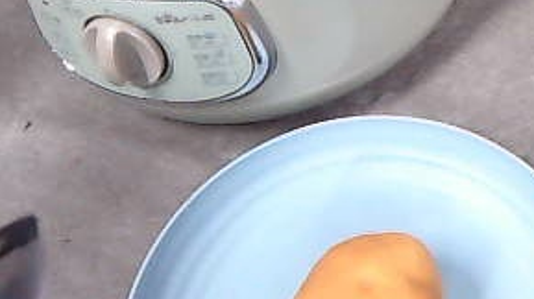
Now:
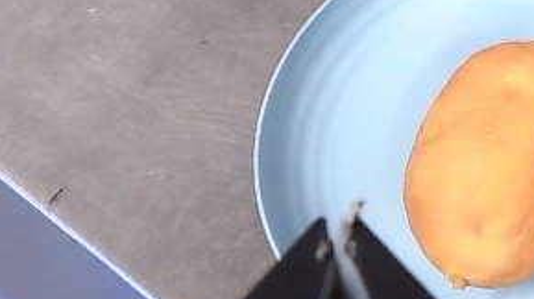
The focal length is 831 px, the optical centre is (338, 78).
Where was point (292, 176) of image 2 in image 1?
out of view
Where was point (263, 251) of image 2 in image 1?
out of view
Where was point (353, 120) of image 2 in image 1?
out of view
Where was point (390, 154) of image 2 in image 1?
out of view
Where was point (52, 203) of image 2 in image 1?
out of view
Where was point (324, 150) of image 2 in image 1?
out of view
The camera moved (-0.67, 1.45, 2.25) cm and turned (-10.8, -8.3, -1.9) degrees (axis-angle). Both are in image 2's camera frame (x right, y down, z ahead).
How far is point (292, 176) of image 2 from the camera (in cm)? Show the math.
In image 1: out of view, so can't triangulate
Depth ~ 34.9 cm
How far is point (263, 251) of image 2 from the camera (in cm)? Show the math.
In image 1: out of view, so can't triangulate
Depth ~ 34.9 cm
